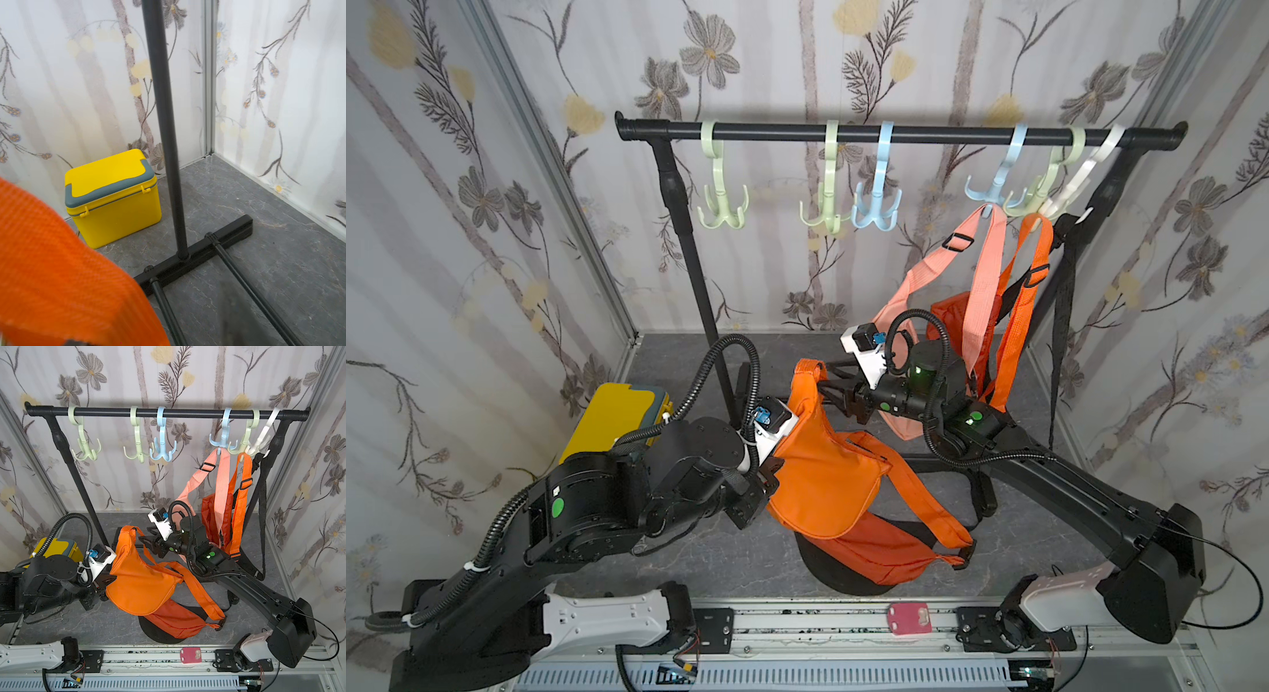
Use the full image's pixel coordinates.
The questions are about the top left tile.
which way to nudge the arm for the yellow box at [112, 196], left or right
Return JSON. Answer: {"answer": "left"}
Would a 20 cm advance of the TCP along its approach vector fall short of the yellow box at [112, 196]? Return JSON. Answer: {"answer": true}
